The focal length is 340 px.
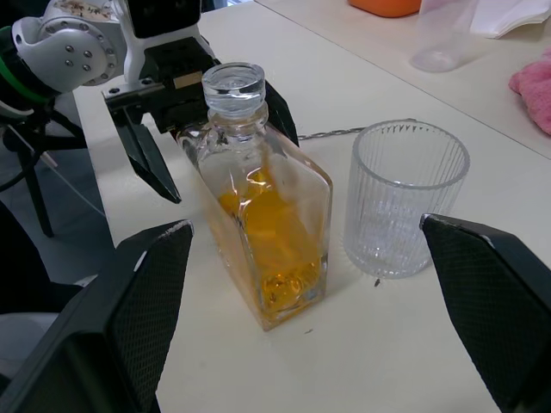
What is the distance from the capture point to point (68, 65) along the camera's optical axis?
25.3cm

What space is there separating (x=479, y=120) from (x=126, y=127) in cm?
36.7

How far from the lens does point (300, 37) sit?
22.34 inches

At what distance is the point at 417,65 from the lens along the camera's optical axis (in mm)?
456

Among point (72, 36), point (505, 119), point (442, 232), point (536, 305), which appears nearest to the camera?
point (536, 305)

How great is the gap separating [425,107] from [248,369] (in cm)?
34.9

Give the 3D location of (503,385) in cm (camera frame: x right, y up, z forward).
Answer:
(4.8, -3.8, 7.0)

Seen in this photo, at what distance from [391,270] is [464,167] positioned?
9.0 cm

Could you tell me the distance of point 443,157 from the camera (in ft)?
0.71

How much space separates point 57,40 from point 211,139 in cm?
16.7

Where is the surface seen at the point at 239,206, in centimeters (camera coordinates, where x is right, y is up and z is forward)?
(-1.7, -0.1, 16.1)

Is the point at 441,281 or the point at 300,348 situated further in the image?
the point at 300,348

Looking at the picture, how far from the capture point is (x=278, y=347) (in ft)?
0.73

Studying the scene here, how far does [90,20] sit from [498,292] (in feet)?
0.95

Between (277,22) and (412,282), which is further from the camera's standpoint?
(277,22)

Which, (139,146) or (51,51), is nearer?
(139,146)

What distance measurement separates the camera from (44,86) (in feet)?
0.86

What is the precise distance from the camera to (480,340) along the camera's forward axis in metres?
0.08

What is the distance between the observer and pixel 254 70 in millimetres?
158

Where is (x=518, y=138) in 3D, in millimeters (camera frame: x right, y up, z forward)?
(253, 68, 347)

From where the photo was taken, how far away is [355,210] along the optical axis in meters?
0.23

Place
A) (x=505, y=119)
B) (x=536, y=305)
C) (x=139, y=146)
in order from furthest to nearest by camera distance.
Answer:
(x=505, y=119)
(x=139, y=146)
(x=536, y=305)

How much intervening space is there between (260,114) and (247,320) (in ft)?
0.47
